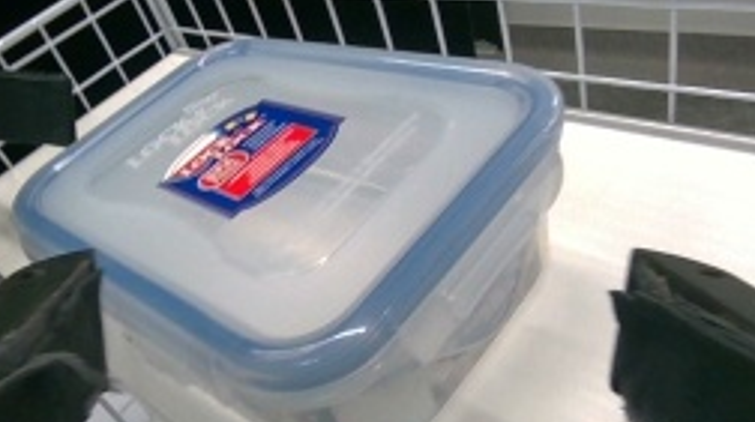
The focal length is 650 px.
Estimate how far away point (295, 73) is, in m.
0.180
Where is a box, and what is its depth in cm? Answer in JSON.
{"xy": [307, 199], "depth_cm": 13.7}
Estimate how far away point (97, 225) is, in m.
0.154
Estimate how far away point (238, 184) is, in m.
0.148
